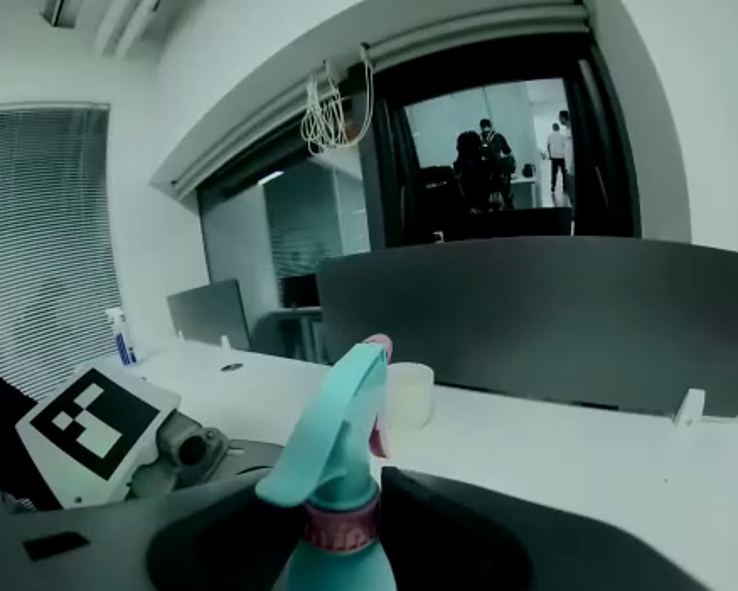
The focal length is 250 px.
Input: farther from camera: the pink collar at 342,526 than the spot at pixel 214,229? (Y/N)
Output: N
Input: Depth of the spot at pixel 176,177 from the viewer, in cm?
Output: Around 130.4 cm.
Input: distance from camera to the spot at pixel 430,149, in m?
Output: Maybe 0.986 m.
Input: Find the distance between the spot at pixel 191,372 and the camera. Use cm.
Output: Estimated at 64.3 cm.
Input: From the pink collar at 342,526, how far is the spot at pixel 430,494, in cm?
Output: They're about 3.9 cm apart.
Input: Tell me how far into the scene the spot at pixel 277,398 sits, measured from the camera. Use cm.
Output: Close to 45.5 cm.
